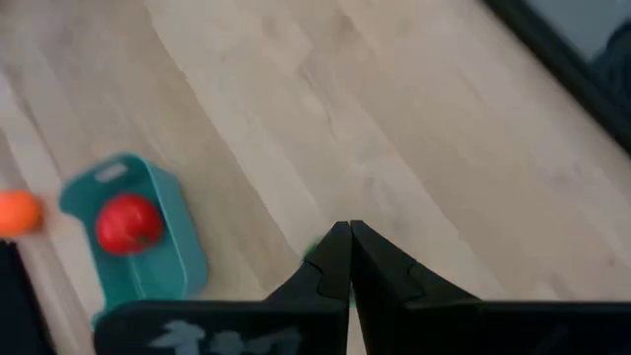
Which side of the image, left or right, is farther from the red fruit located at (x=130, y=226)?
right
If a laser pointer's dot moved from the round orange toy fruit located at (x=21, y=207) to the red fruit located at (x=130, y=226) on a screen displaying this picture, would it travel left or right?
right
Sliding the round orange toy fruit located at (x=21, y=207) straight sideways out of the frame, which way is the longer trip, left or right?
right
